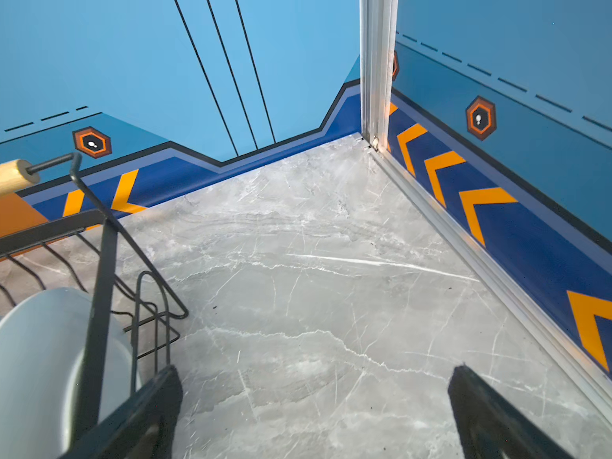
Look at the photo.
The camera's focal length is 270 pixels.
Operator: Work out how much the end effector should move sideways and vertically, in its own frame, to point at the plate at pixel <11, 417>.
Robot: Move 14.8 cm left and 4.7 cm down.
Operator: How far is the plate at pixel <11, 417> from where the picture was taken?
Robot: I'd estimate 12.8 cm.
